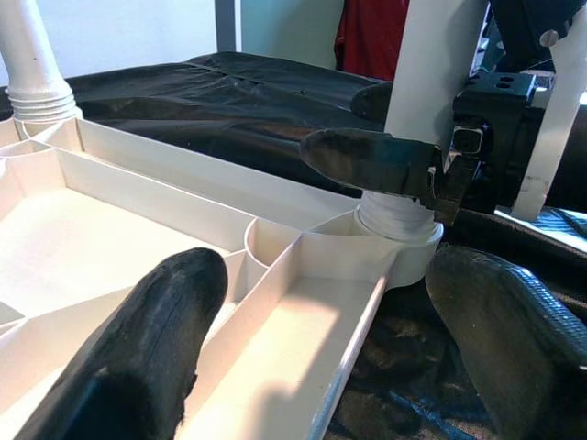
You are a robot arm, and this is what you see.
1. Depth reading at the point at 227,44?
722 millimeters
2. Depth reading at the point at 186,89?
486 millimeters
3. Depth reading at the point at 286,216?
241 millimeters
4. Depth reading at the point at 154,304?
68 millimeters
